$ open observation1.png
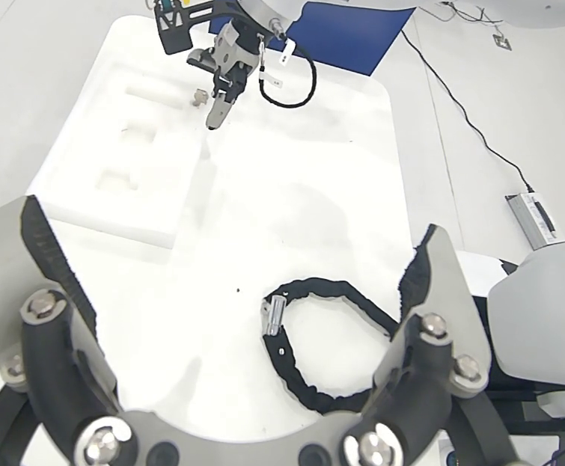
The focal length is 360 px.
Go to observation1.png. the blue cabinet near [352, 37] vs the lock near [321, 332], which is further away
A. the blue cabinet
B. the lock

A

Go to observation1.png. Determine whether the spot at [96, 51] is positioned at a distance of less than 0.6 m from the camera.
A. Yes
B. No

B

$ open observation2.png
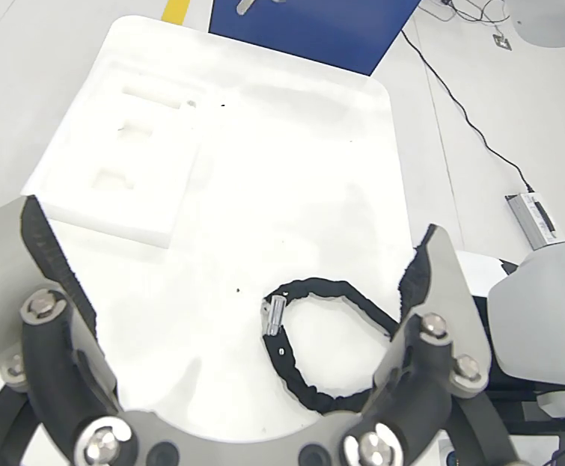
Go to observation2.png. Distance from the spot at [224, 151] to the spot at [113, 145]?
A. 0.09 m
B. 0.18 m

B

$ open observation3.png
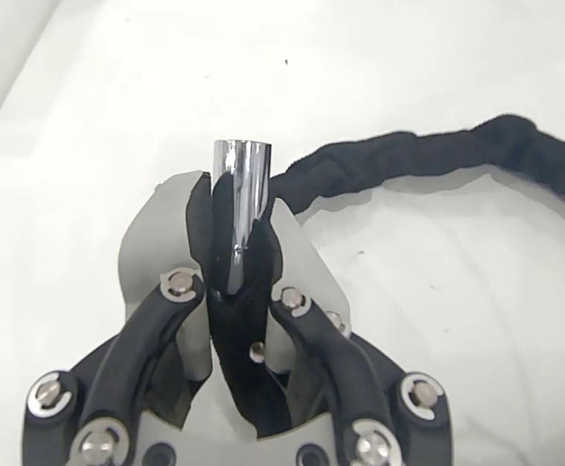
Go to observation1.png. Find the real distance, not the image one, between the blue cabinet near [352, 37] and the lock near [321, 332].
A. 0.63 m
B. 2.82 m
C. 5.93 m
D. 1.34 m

A

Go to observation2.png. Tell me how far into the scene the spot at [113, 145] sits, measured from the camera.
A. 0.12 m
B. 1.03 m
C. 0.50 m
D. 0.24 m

C

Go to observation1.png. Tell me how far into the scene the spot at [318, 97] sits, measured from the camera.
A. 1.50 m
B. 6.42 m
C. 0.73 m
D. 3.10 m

C

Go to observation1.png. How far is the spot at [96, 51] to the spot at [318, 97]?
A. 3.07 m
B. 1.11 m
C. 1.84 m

B

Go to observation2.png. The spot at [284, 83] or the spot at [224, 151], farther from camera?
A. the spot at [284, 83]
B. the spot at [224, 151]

A

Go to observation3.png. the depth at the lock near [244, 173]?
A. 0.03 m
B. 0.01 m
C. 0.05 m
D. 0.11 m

D

